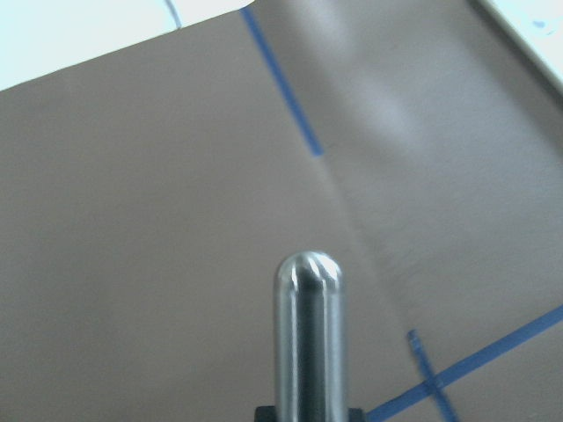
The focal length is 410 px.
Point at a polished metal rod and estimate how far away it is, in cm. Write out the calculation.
Location: (311, 389)
Edges: (275, 337), (344, 336)
Size in the image = √((344 - 275)² + (337 - 336)²) = 69 px
Actual size ≈ 1.9 cm
Depth = focal length × actual size / size in the image = 410 × 1.9 / 69 = 11.3 cm
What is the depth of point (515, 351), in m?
0.29
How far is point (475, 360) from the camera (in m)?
0.29
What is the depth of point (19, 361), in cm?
29.0
